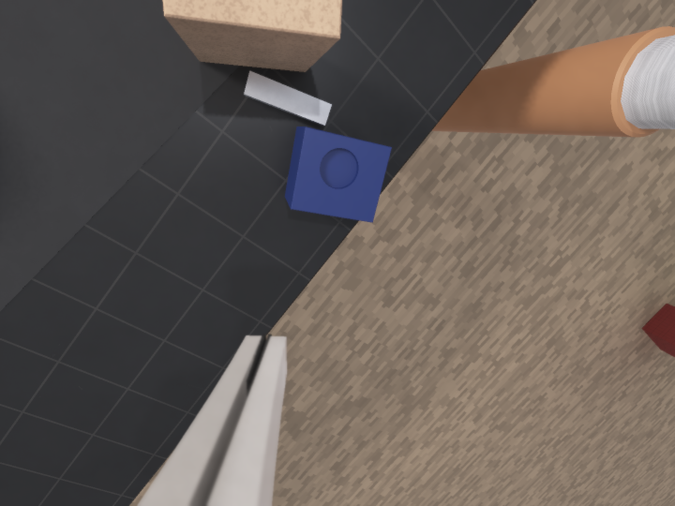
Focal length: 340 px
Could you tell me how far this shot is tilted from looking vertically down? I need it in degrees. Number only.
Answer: 24
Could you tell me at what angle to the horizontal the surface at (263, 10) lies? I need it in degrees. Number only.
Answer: 0
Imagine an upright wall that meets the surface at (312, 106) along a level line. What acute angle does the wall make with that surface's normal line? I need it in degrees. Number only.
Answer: 0
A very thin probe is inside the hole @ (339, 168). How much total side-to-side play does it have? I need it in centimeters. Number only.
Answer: 3
